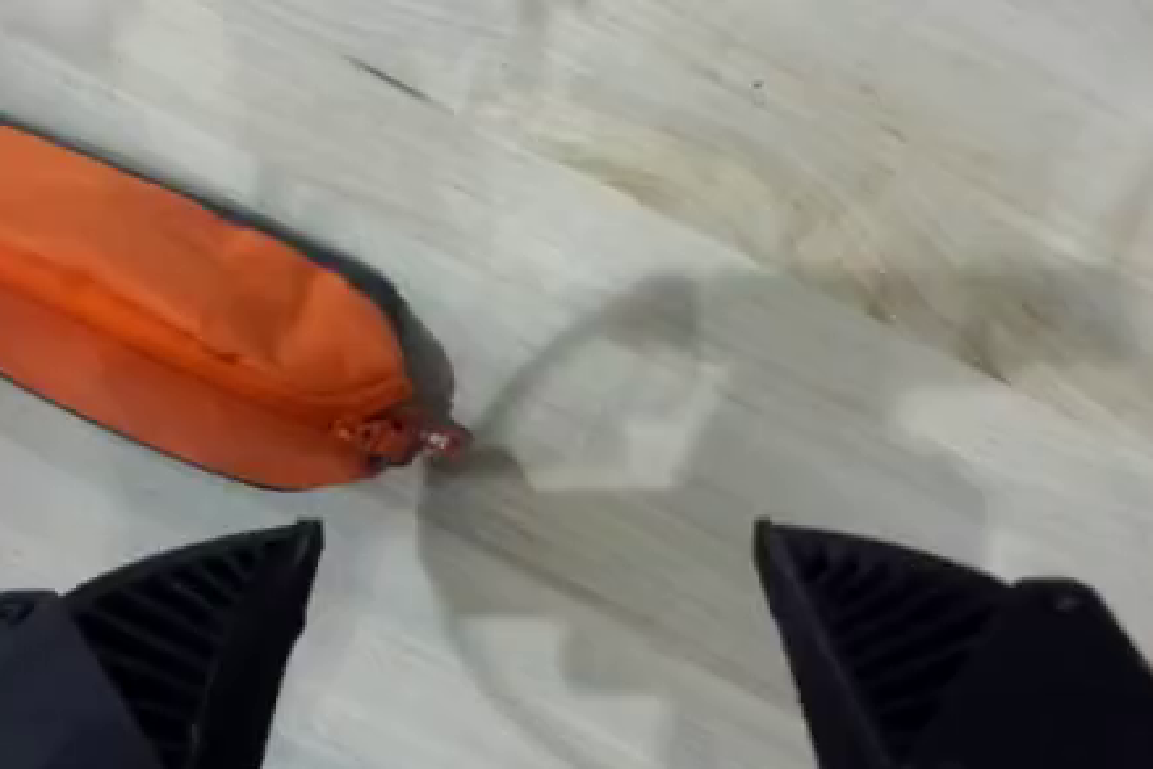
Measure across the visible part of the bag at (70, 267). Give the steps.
Real size ≈ 7.8 cm
Endpoints: (23, 386), (114, 160)
Apparent size = √((114 − 23)² + (386 − 160)²) = 244 px
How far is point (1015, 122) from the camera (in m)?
0.316
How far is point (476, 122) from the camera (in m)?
0.333
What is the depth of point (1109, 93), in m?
0.312
